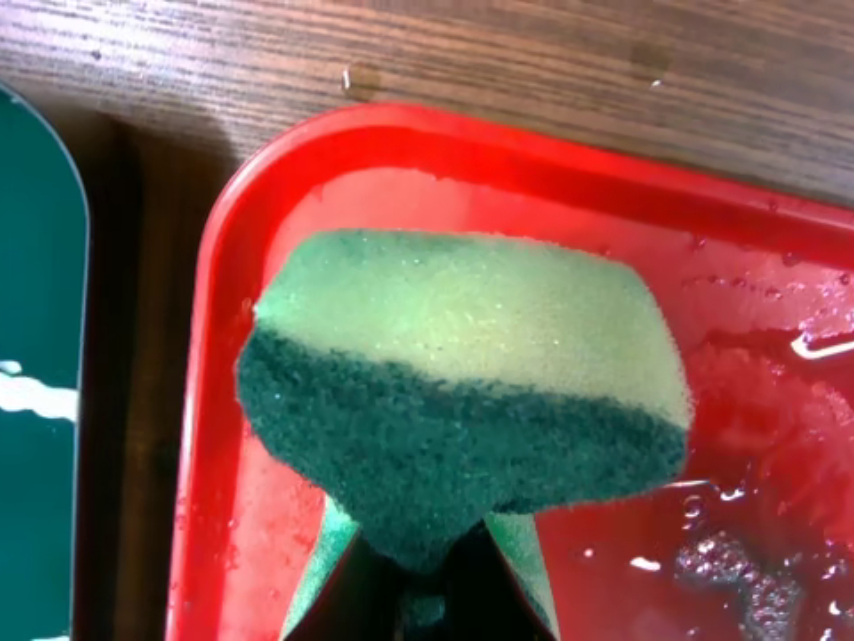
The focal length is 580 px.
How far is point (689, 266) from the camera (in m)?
0.154
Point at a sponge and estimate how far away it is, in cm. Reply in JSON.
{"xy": [461, 385], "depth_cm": 6.1}
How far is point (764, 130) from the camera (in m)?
0.149
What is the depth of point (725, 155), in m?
0.151
